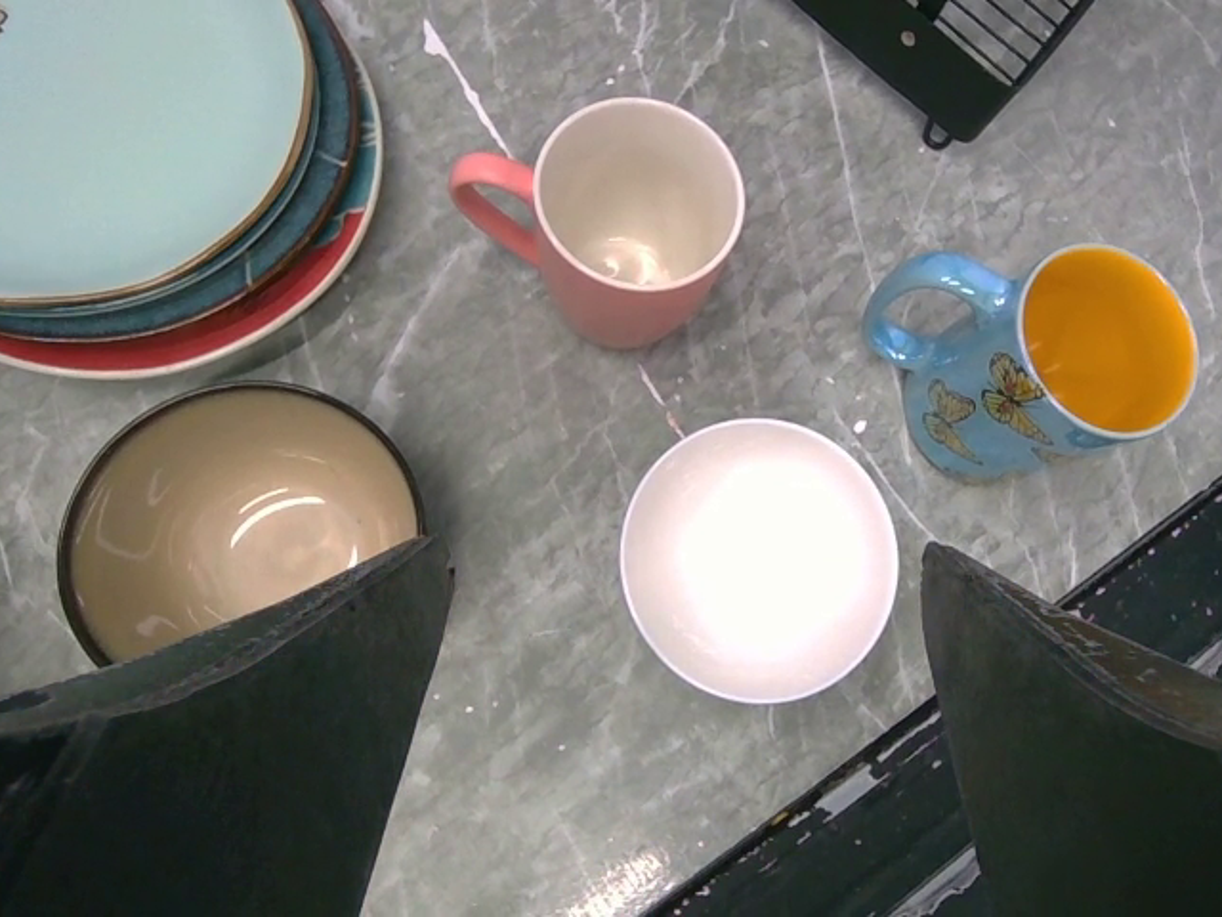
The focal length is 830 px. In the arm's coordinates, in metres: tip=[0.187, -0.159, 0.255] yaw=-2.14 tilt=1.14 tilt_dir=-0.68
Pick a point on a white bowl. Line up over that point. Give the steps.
White bowl: pixel (758, 535)
Spot straight below the gripper: (582, 624)
Error right in the picture ~ 0.075 m
Error up in the picture ~ 0.040 m
Picture right, in the arm's axes = (cos(yaw), sin(yaw)) = (cos(-2.14), sin(-2.14)) = (-0.539, -0.842)
Picture up, in the arm's axes = (-sin(yaw), cos(yaw)) = (0.842, -0.539)
Move = error right * picture right + error up * picture up = 0.075 * (-0.539, -0.842) + 0.040 * (0.842, -0.539) = (-0.007, -0.085) m
Goal = tip + move = (0.187, -0.159) + (-0.007, -0.085) = (0.180, -0.244) m
Length of the move = sqrt((-0.007)**2 + (-0.085)**2) = 0.085 m
Already lined up (within 0.02 m)? 0.085 >= 0.02, so no
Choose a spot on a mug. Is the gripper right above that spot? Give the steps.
Mug: pixel (1077, 371)
Spot straight below the gripper: (582, 624)
Error right in the picture ~ 0.223 m
Error up in the picture ~ 0.119 m
Picture right, in the arm's axes = (cos(yaw), sin(yaw)) = (cos(-2.14), sin(-2.14)) = (-0.539, -0.842)
Picture up, in the arm's axes = (-sin(yaw), cos(yaw)) = (0.842, -0.539)
Move = error right * picture right + error up * picture up = 0.223 * (-0.539, -0.842) + 0.119 * (0.842, -0.539) = (-0.020, -0.252) m
Goal = tip + move = (0.187, -0.159) + (-0.020, -0.252) = (0.167, -0.411) m
Length of the move = sqrt((-0.020)**2 + (-0.252)**2) = 0.253 m
Lined up (within 0.02 m)? 0.253 >= 0.02, so no
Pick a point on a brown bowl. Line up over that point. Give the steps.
Brown bowl: pixel (247, 491)
Spot straight below the gripper: (582, 624)
Error right in the picture ~ -0.141 m
Error up in the picture ~ 0.048 m
Picture right, in the arm's axes = (cos(yaw), sin(yaw)) = (cos(-2.14), sin(-2.14)) = (-0.539, -0.842)
Picture up, in the arm's axes = (-sin(yaw), cos(yaw)) = (0.842, -0.539)
Move = error right * picture right + error up * picture up = -0.141 * (-0.539, -0.842) + 0.048 * (0.842, -0.539) = (0.116, 0.093) m
Goal = tip + move = (0.187, -0.159) + (0.116, 0.093) = (0.303, -0.066) m
Length of the move = sqrt(0.116**2 + 0.093**2) = 0.149 m
Already lined up (within 0.02 m)? 0.149 >= 0.02, so no
